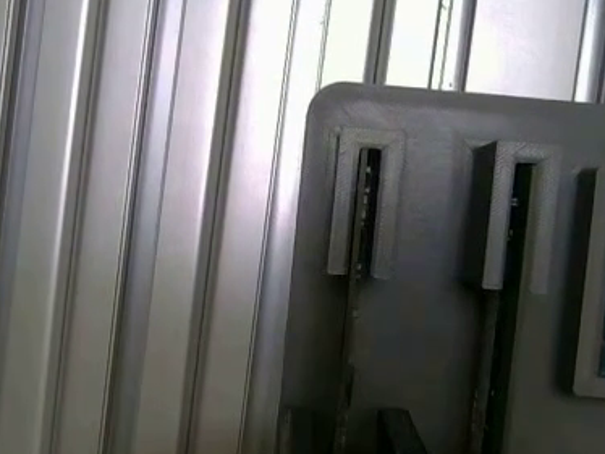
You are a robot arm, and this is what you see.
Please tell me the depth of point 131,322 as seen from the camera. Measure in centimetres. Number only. 18.3
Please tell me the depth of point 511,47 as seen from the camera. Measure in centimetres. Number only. 17.7
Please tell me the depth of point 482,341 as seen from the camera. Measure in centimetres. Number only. 16.9
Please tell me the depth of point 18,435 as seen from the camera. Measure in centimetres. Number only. 18.1
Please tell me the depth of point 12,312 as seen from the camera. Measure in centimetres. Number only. 18.1
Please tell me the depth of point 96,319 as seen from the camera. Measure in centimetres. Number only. 18.1
